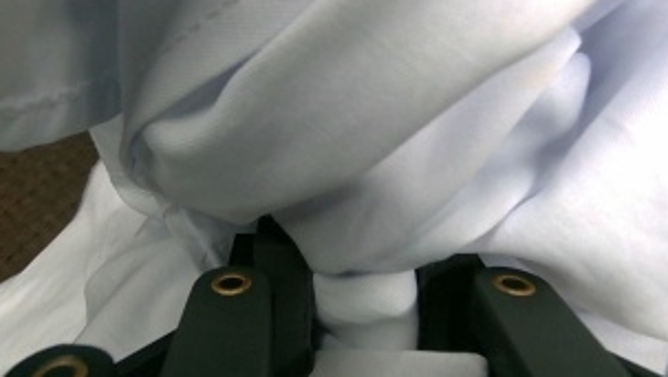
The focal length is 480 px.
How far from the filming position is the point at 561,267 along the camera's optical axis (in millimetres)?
80

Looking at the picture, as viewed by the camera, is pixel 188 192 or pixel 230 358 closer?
pixel 230 358

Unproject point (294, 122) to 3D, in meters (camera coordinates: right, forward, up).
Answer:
(-0.006, 0.069, 0.010)

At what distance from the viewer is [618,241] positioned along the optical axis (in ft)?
0.264

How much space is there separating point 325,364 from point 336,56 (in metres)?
0.047

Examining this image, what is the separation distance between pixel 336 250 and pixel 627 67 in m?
0.054

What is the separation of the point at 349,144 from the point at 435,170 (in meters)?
0.015

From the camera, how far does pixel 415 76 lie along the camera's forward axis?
0.064 metres

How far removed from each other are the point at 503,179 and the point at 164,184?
0.189 feet

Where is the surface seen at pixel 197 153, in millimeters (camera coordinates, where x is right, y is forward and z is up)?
(-22, 75, 6)

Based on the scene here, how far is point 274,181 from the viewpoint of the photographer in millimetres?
75

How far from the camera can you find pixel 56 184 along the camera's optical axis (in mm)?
306

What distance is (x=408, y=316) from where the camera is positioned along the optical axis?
0.083m

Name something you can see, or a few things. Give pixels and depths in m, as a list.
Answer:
- white garment (402, 87): 0.065 m

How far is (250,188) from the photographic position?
0.253 feet

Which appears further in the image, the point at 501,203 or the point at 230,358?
the point at 501,203

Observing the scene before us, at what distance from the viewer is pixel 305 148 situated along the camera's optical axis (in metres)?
0.071

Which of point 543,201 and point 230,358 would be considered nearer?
point 230,358
